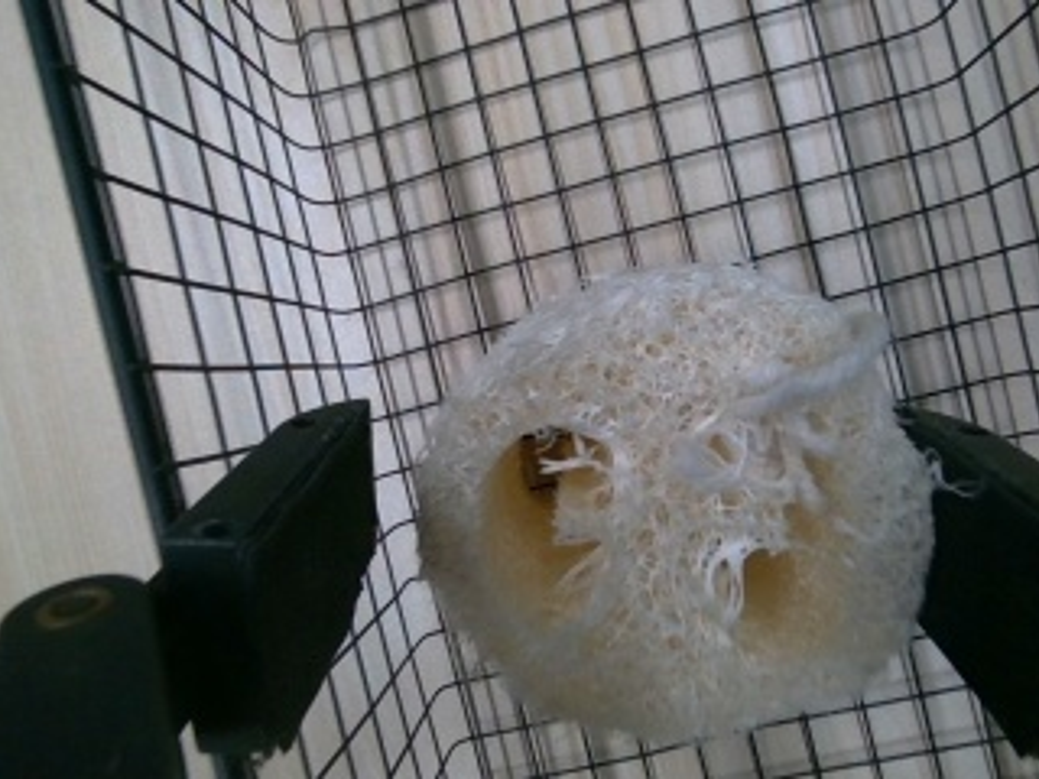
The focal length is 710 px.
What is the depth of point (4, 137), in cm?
17.6
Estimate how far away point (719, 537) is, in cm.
8.2
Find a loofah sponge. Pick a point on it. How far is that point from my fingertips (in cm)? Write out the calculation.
Where the fingertips would meet: pixel (609, 430), depth ≈ 11.2 cm
Loofah sponge: pixel (676, 488), depth ≈ 8.1 cm
Forward = object depth - fingertip depth = 8.1 - 11.2 = -3.1 cm
Right of the fingertips ≈ 0.5 cm
Down from the fingertips ≈ 0.5 cm
Straight-line distance = sqrt(forward^2 + right^2 + down^2) = sqrt((-3.1)^2 + 0.5^2 + 0.5^2) = 3.2 cm
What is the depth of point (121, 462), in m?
0.18
